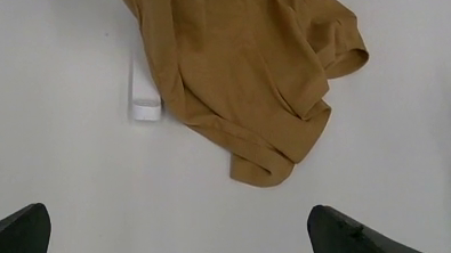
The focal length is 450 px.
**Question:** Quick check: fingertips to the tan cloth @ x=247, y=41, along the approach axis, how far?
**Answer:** 33.6cm.

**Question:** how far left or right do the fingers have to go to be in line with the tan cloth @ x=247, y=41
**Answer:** Right 6.4cm.

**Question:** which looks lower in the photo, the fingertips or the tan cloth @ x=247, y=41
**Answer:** The fingertips.

